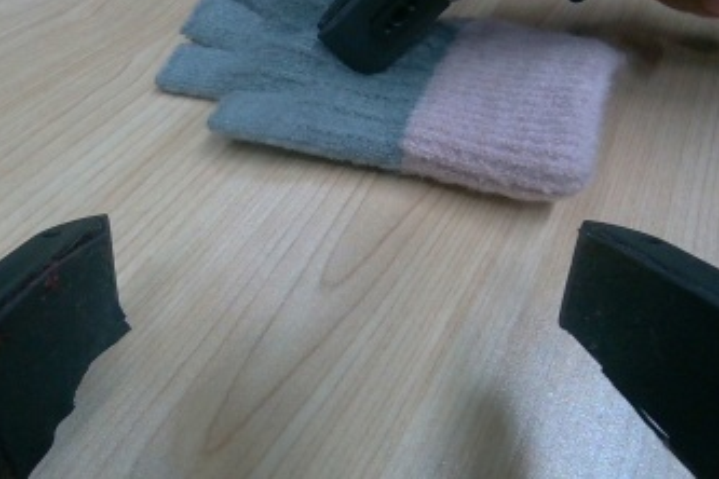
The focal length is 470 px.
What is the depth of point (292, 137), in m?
0.152
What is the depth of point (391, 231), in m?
0.139
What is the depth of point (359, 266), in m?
0.132
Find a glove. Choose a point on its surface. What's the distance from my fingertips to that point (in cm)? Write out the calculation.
Where the fingertips would meet: at (335, 251), depth ≈ 11.4 cm
Glove: at (430, 113), depth ≈ 14.6 cm
Forward = object depth - fingertip depth = 14.6 - 11.4 = 3.2 cm
Right of the fingertips ≈ 3.2 cm
Down from the fingertips ≈ -4.1 cm
Straight-line distance = √(forward² + right² + down²) = √(3.2² + 3.2² + (-4.1)²) = 6.1 cm
